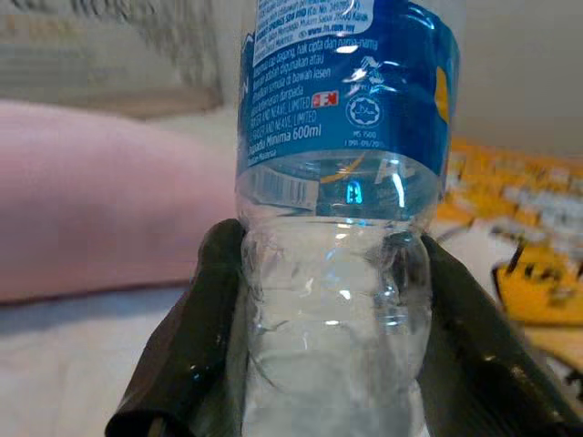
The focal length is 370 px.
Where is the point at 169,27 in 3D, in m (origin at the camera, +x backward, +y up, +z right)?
(-1.139, 0.585, -0.375)

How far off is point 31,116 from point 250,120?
0.29 meters

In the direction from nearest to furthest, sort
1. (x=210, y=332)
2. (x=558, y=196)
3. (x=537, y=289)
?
(x=210, y=332) < (x=537, y=289) < (x=558, y=196)

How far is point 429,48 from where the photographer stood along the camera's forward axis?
0.08m

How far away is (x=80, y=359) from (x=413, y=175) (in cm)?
28.5

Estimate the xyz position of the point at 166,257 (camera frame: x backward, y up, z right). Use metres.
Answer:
(-0.304, -0.033, -0.103)

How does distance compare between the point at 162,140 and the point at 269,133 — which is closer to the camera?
the point at 269,133

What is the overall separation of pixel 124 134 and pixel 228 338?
0.935 feet

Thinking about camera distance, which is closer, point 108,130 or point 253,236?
point 253,236

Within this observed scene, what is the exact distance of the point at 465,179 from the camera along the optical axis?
77.8cm

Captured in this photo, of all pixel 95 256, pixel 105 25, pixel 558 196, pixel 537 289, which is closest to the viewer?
pixel 95 256

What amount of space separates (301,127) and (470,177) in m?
0.82

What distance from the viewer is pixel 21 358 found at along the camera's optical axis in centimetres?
26.4

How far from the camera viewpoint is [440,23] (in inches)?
3.06

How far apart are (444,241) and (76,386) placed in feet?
1.35

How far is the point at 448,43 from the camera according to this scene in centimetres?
7.9

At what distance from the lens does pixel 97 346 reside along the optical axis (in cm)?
28.1

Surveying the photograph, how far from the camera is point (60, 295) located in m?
0.32

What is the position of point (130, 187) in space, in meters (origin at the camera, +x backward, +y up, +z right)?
(-0.280, 0.023, -0.122)

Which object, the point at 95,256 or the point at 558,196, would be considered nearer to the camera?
the point at 95,256

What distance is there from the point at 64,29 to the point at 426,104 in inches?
42.14

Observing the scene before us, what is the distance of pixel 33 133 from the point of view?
270 millimetres

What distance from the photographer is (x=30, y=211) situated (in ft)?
0.84
